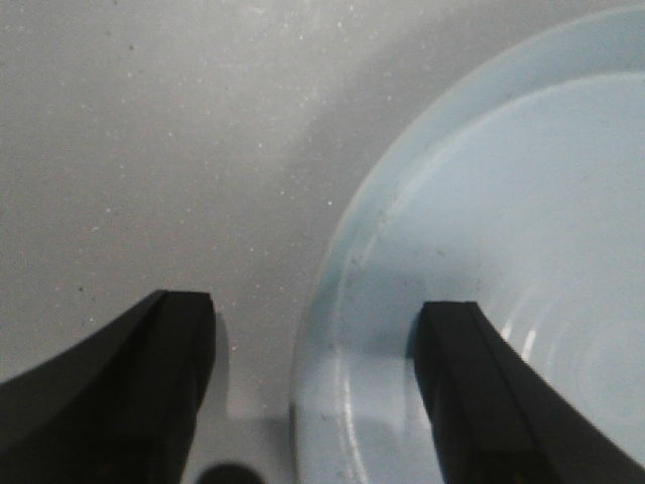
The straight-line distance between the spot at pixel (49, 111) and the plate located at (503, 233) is 4.6in.
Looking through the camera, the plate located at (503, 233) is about 5.1in away.
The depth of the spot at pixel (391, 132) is 5.0in.
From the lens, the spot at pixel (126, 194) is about 4.9in away.
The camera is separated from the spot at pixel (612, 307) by 5.2in.
